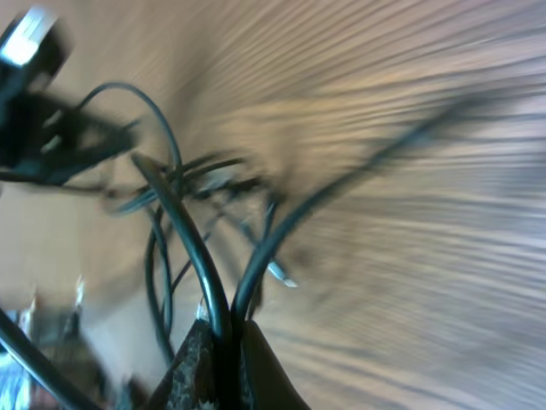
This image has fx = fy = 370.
more distant: pixel 521,96 or pixel 117,46 ... pixel 117,46
more distant: pixel 510,249 or pixel 427,57 ... pixel 427,57
more distant: pixel 243,96 or pixel 358,267 ... pixel 243,96
sensor-to-pixel 358,256 distance ... 22.9 cm
straight-line distance pixel 510,249 to pixel 358,267 ... 8.0 cm
measured distance pixel 117,46 to pixel 521,96 ... 65.2 cm
